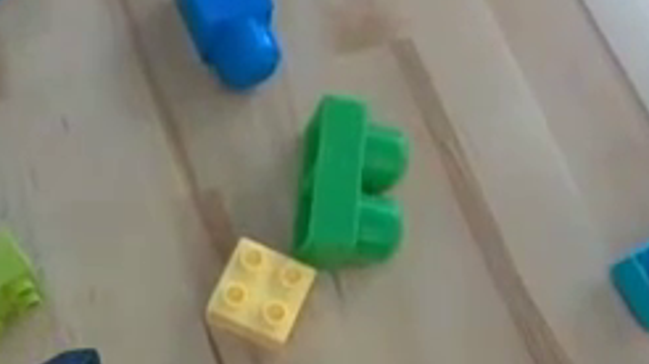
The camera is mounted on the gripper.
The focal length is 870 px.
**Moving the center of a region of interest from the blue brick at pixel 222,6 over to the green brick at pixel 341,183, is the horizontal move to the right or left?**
right

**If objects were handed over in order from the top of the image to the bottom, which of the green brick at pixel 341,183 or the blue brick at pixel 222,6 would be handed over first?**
the blue brick

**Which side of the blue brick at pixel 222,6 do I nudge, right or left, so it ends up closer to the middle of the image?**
left

